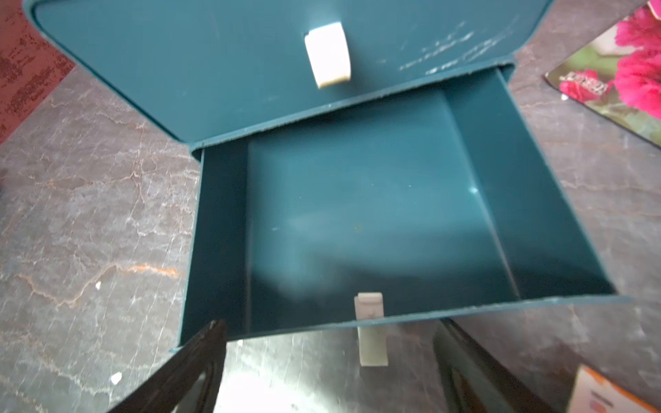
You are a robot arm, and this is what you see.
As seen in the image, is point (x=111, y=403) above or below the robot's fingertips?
below
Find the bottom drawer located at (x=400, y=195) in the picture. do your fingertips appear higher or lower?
lower
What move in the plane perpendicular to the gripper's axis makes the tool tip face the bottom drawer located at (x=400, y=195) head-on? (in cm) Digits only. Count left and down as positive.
(-5.3, -1.6)
